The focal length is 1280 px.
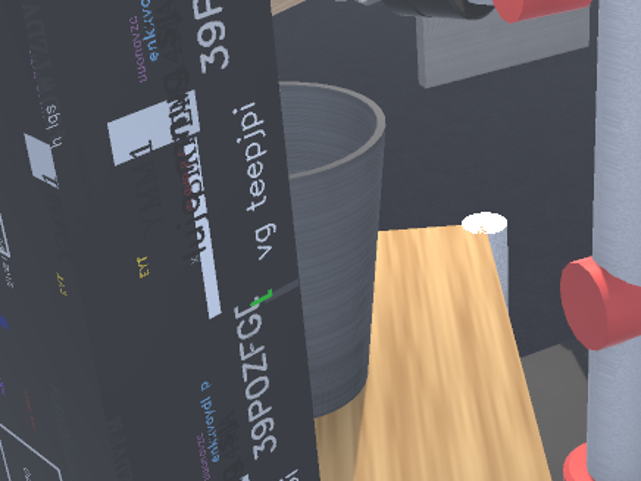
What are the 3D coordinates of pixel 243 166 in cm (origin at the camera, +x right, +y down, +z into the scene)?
(-1.7, -1.6, 28.5)

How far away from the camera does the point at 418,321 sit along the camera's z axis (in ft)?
1.78

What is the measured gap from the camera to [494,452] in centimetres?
46.1

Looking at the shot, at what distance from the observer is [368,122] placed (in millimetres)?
476

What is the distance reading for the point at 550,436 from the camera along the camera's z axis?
985 mm

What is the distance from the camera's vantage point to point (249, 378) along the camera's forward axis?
0.31m

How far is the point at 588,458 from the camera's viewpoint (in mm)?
883

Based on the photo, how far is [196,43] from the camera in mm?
265

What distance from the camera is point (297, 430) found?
32.5 cm

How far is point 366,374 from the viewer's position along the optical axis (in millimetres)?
505

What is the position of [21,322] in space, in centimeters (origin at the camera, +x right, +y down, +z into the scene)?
(-6.8, 1.9, 29.5)
